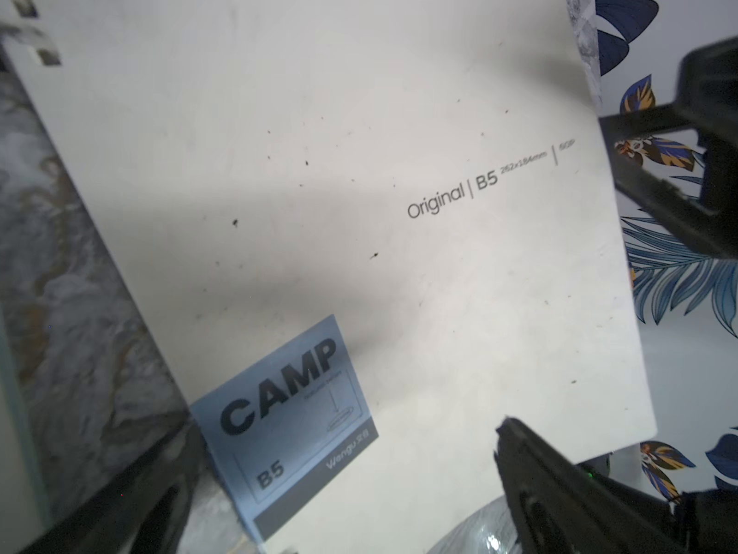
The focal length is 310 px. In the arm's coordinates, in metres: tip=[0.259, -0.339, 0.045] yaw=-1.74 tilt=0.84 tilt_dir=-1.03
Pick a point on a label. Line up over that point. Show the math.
Label: pixel (284, 421)
Spot straight below the gripper: (302, 406)
Gap right in the image ≈ -0.006 m
Gap up in the image ≈ -0.004 m
Image right, in the arm's axes = (cos(yaw), sin(yaw)) = (cos(-1.74), sin(-1.74)) = (-0.168, -0.986)
Image up, in the arm's axes = (-sin(yaw), cos(yaw)) = (0.986, -0.168)
Move = gap right × image right + gap up × image up = -0.006 × (-0.168, -0.986) + (-0.004) × (0.986, -0.168) = (-0.003, 0.007) m
Goal = tip + move = (0.259, -0.339) + (-0.003, 0.007) = (0.256, -0.332) m
Length of the move = √((-0.003)² + 0.007²) = 0.008 m
Lined up before the move (within 0.02 m)? 0.008 < 0.02, so yes
